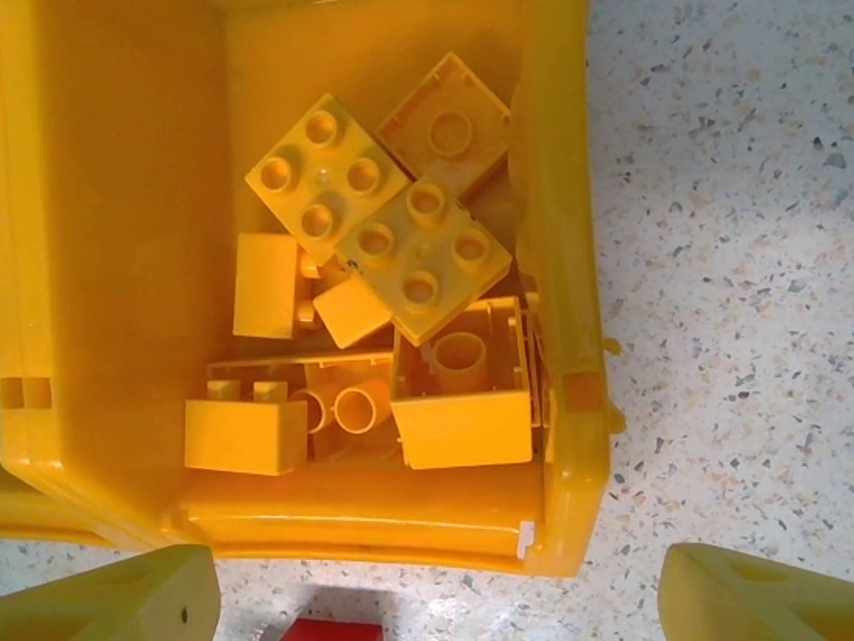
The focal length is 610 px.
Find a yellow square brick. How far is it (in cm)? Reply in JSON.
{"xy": [326, 177], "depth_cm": 15.3}
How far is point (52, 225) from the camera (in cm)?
13.1
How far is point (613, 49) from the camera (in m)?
0.177
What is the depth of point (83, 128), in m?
0.139
